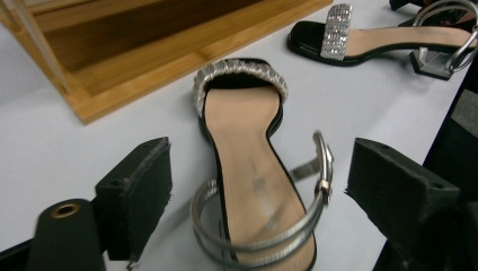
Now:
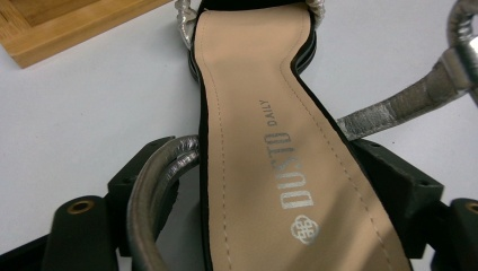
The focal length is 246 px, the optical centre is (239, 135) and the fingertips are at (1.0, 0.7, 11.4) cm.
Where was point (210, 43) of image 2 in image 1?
[215, 114]
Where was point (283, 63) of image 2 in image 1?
[261, 132]
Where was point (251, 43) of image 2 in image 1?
[241, 116]
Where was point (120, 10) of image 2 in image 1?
[150, 85]
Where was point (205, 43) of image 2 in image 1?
[212, 114]
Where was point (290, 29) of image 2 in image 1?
[266, 106]
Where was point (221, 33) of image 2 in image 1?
[222, 107]
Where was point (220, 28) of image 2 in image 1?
[221, 103]
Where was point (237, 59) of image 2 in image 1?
[233, 127]
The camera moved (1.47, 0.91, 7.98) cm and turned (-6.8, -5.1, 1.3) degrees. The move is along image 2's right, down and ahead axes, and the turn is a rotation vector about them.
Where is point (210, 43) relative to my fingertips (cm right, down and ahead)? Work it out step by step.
Same point in image 1: (215, 114)
Lens distortion: small
Corrected for the turn = (215, 114) rotated by (6.8, 5.1, -1.3) degrees = (236, 85)
Shift in y = 85 - 43 = 42 px
Pixels from centre = 85 - 135 = -50 px
Depth = (focal length * move down - pixels from centre * move ahead) / shift = (246 * 0.91 - (-50) * 7.98) / 42 = (223.86 - (-399)) / 42 = 622.86 / 42 = 14.8 cm
Right of the camera = (x - centre x) * depth / focal length = (210 - 239) * 14.8 / 246 = -1.7 cm
Down from the camera = (y - centre y) * depth / focal length = (43 - 135) * 14.8 / 246 = -5.5 cm
From the fingertips = (right, down, depth) - fingertips = (-1.7, -5.5, 14.8) - (1.0, 0.7, 11.4) = (-2.7, -6.2, 3.4) cm
Between the fingers? no
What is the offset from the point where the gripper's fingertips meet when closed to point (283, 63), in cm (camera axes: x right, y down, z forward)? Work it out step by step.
Same point in image 1: (261, 132)
Lens distortion: small
Corrected for the turn = (261, 132) rotated by (6.8, 5.1, -1.3) degrees = (283, 102)
Shift in y = 102 - 63 = 39 px
Pixels from centre = 102 - 135 = -33 px
Depth = (focal length * move down - pixels from centre * move ahead) / shift = (246 * 0.91 - (-33) * 7.98) / 39 = (223.86 - (-263.34)) / 39 = 487.2 / 39 = 12.5 cm
Right of the camera = (x - centre x) * depth / focal length = (283 - 239) * 12.5 / 246 = 2.2 cm
Down from the camera = (y - centre y) * depth / focal length = (63 - 135) * 12.5 / 246 = -3.7 cm
From the fingertips = (right, down, depth) - fingertips = (2.2, -3.7, 12.5) - (1.0, 0.7, 11.4) = (1.2, -4.4, 1.1) cm
Between the fingers? no
